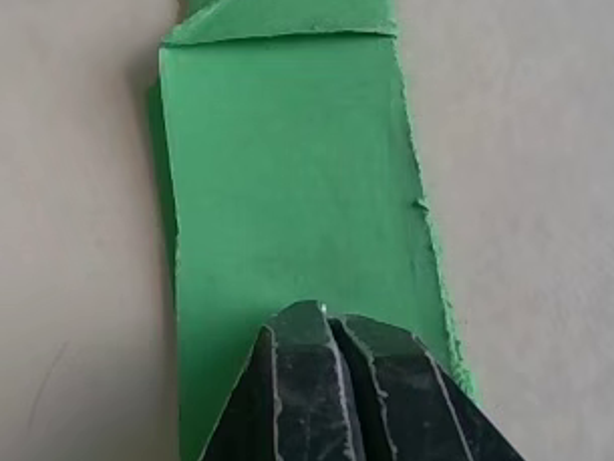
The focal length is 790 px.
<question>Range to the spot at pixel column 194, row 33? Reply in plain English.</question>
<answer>The camera sees the spot at pixel column 194, row 33 at a depth of 12.7cm.</answer>
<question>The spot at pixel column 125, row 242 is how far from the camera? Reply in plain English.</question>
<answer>The range from the camera to the spot at pixel column 125, row 242 is 11.1cm.</answer>
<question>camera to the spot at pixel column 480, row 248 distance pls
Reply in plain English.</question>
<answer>The camera sees the spot at pixel column 480, row 248 at a depth of 11.1cm.</answer>
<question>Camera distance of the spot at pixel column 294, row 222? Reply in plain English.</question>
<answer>The estimated depth of the spot at pixel column 294, row 222 from the camera is 11.3cm.</answer>
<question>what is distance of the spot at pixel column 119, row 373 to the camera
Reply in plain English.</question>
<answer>From where the picture was taken, the spot at pixel column 119, row 373 is about 10.2cm away.</answer>
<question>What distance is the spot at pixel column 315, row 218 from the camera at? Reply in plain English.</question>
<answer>The depth of the spot at pixel column 315, row 218 is 11.3cm.</answer>
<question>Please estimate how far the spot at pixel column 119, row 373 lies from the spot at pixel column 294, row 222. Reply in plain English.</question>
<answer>Straight-line distance, the spot at pixel column 119, row 373 to the spot at pixel column 294, row 222: 3.2cm.</answer>
